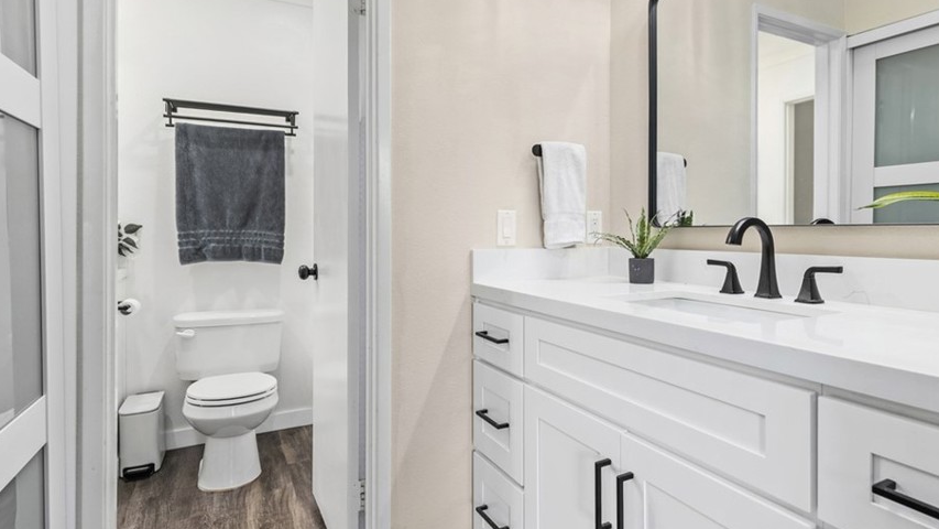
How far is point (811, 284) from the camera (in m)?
1.099
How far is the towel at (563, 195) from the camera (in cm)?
167.6
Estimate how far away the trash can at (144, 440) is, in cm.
234.0
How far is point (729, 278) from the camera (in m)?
1.308
